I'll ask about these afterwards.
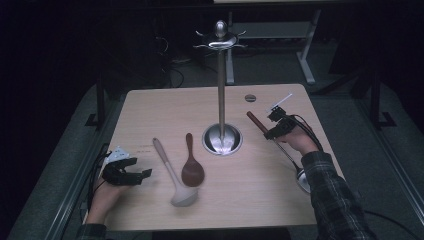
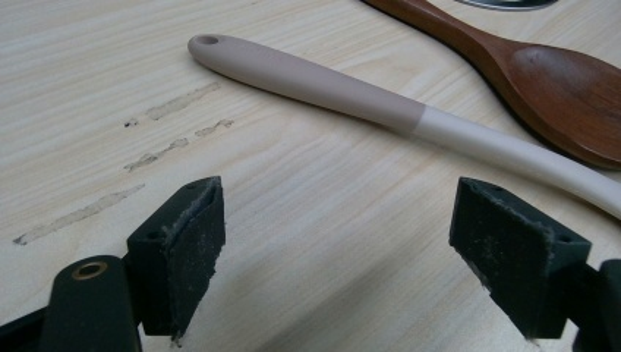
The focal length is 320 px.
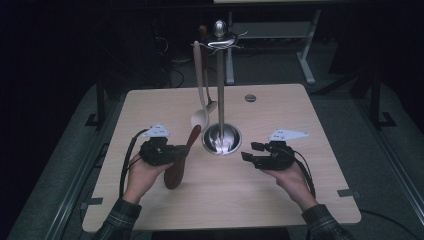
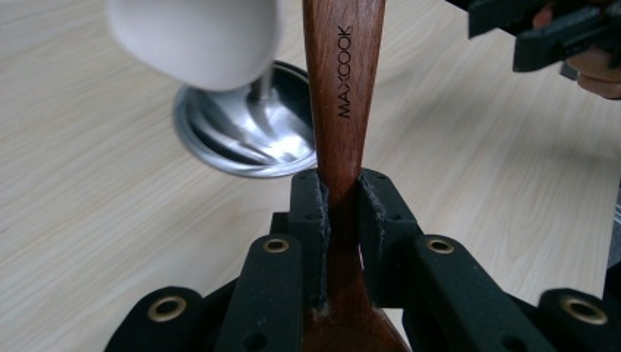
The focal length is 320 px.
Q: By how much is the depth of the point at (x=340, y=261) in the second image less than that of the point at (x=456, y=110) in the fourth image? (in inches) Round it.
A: 8 inches
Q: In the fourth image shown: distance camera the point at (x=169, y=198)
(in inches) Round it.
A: approx. 9 inches
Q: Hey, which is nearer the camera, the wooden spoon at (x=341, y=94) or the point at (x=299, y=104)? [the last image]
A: the wooden spoon at (x=341, y=94)
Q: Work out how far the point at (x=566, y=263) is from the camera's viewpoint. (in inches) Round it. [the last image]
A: approx. 10 inches
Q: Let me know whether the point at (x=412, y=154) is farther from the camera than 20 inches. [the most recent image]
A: nope
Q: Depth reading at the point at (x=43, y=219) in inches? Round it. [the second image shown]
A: approx. 5 inches
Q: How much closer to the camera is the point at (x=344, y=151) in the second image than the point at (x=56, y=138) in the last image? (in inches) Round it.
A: 3 inches
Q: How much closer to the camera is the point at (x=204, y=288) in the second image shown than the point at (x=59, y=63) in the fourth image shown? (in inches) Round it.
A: 8 inches
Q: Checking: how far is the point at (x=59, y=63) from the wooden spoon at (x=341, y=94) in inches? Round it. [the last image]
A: approx. 13 inches
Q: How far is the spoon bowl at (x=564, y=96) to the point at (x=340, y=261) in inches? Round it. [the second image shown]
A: approx. 6 inches
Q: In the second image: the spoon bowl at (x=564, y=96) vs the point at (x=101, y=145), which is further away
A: the spoon bowl at (x=564, y=96)
